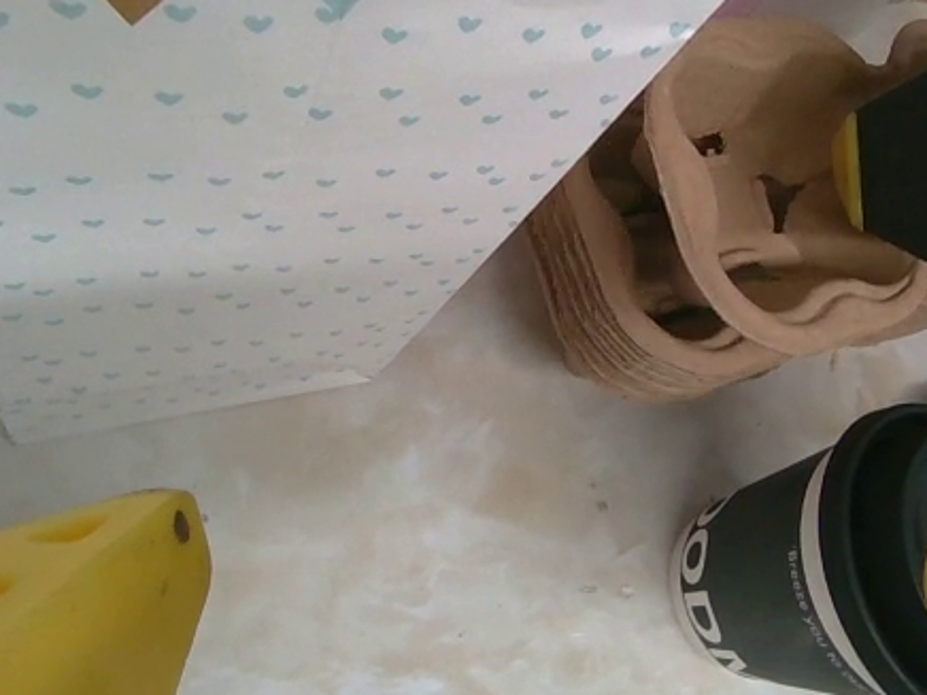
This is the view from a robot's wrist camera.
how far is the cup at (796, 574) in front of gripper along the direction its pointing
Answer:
Approx. 0.105 m
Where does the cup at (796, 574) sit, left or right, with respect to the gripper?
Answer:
Right
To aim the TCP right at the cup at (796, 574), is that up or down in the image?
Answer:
Down
